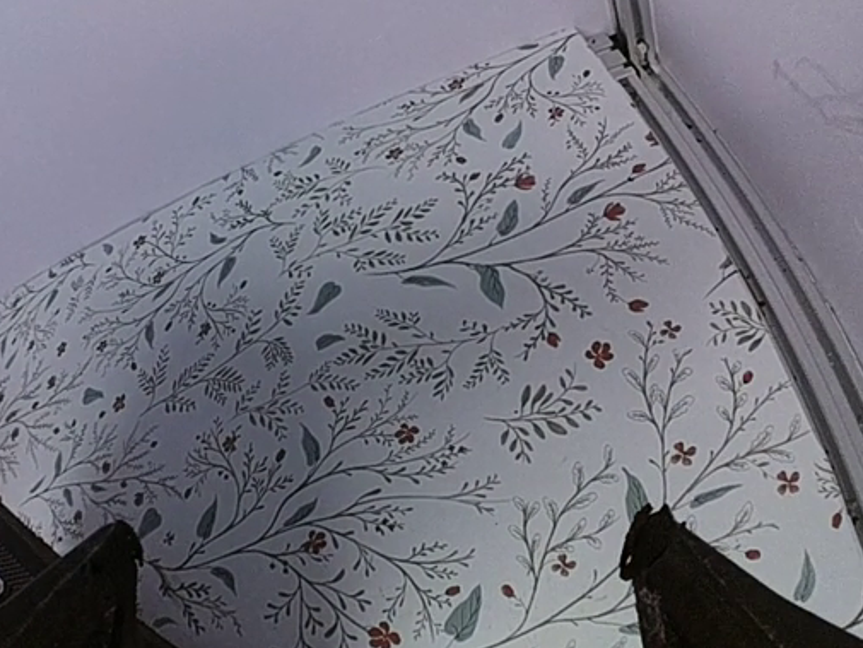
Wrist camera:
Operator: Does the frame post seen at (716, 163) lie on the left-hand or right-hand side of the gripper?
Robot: Right, judging by the image.
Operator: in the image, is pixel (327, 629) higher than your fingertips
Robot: No.
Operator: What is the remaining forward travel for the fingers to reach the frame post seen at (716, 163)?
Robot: That'd be 34.2 centimeters.
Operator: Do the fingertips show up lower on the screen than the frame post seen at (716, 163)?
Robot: Yes.
